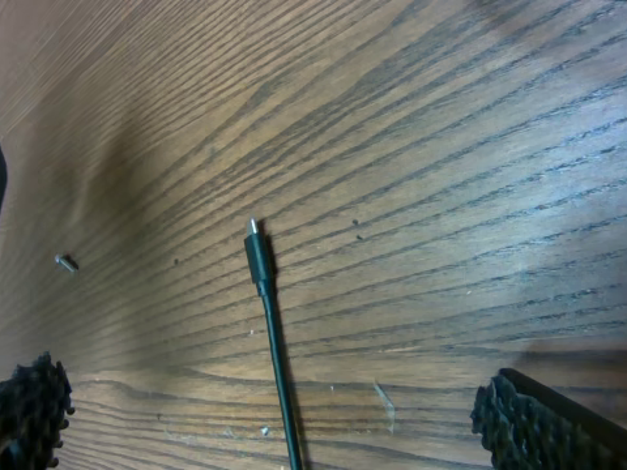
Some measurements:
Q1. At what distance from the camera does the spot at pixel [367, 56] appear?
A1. about 16.0 centimeters

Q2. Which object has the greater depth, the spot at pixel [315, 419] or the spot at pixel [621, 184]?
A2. the spot at pixel [315, 419]

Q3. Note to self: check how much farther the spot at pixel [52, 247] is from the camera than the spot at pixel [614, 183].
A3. about 17.7 centimeters

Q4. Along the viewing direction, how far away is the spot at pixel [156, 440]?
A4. about 21.9 centimeters

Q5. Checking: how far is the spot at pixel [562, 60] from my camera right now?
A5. about 12.5 centimeters

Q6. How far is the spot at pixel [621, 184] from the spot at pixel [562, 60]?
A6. about 3.9 centimeters

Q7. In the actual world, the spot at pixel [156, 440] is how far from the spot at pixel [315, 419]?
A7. about 10.7 centimeters

